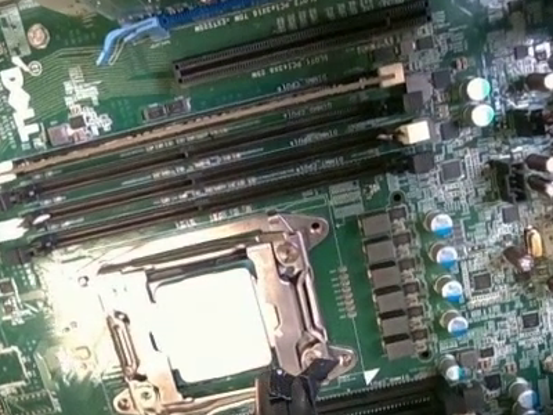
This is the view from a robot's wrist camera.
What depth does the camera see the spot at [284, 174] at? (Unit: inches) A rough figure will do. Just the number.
8
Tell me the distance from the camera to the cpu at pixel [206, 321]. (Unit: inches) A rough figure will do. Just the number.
8
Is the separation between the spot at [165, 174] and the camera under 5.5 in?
no
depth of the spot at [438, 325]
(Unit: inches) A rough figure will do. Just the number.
9
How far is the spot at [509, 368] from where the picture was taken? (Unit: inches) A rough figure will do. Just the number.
9
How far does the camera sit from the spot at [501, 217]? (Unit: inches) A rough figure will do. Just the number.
8
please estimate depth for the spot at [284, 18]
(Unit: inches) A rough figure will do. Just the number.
8
